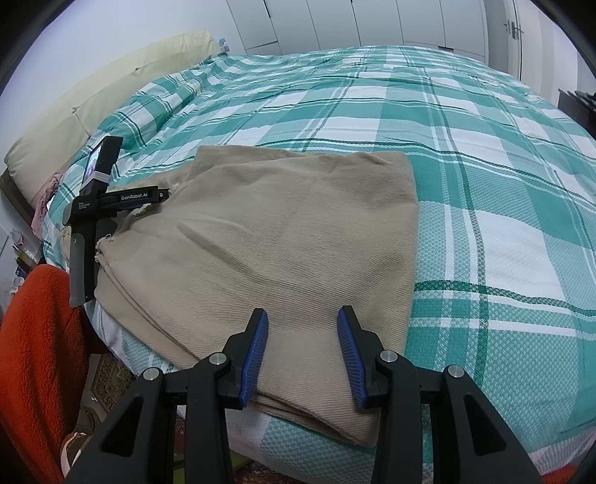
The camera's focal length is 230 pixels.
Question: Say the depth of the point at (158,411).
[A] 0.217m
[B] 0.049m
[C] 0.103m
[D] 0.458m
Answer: [B]

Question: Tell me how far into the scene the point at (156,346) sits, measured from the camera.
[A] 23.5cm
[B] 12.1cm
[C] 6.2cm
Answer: [B]

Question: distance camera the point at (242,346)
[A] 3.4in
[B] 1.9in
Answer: [A]

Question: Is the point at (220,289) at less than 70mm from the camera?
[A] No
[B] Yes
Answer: [A]

